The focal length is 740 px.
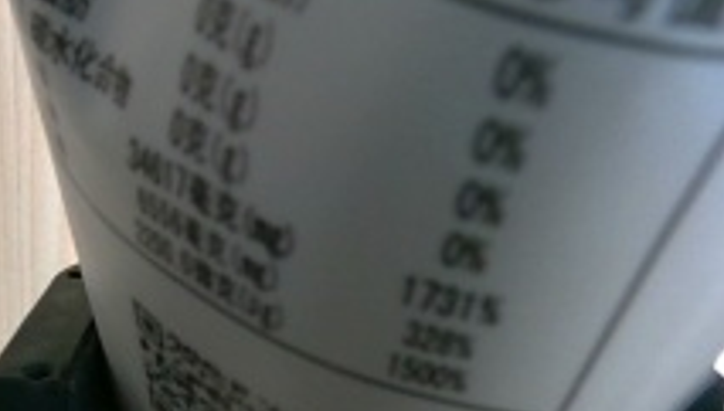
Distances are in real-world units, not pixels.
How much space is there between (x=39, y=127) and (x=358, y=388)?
166mm

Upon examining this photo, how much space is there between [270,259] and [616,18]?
27mm

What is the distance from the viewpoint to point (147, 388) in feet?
0.23

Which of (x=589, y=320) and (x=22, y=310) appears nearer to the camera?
(x=589, y=320)

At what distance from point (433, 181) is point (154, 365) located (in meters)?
0.03

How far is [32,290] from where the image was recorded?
195 millimetres

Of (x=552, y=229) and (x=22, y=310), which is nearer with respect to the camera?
(x=552, y=229)

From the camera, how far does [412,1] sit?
1.76 inches

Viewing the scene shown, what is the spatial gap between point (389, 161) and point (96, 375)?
0.152ft

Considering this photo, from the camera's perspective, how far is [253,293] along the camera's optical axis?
0.06 m

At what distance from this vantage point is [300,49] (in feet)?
0.16

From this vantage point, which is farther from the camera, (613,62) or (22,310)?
(22,310)

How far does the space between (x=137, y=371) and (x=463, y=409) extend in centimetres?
3.2

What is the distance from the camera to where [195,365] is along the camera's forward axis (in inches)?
2.47

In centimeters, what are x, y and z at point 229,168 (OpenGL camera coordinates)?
(-0.9, 0.3, -5.2)

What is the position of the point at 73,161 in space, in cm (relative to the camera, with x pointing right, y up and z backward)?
(-2.4, 0.4, -6.0)

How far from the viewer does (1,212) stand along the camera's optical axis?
0.18 m

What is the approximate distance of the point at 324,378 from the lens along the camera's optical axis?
57mm

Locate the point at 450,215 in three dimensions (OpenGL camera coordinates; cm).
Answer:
(0.5, -0.1, -4.9)

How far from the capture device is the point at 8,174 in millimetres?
185
